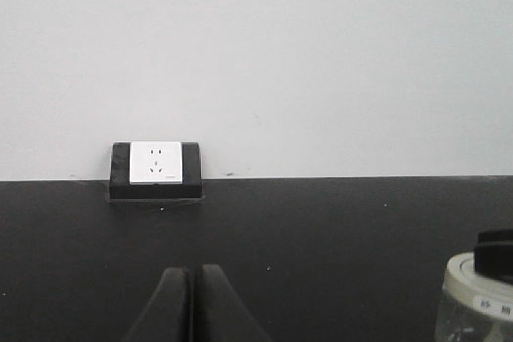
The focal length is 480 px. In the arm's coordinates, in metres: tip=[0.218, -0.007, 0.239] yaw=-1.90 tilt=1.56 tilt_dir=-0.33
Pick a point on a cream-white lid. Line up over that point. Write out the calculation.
Cream-white lid: at (489, 296)
Going straight down, the gripper lands: below the picture
Error right in the picture ≈ 0.210 m
Error up in the picture ≈ 0.177 m
Picture right, in the arm's axes = (cos(yaw), sin(yaw)) = (cos(-1.90), sin(-1.90)) = (-0.323, -0.946)
Picture up, in the arm's axes = (-sin(yaw), cos(yaw)) = (0.946, -0.323)
Move = error right × picture right + error up × picture up = 0.210 × (-0.323, -0.946) + 0.177 × (0.946, -0.323) = (0.100, -0.256) m
Target = tip + move = (0.218, -0.007) + (0.100, -0.256) = (0.318, -0.263) m
Distance to move = √(0.100² + (-0.256)²) = 0.275 m
Already lined up (within 0.02 m)? 0.275 ≥ 0.02, so no
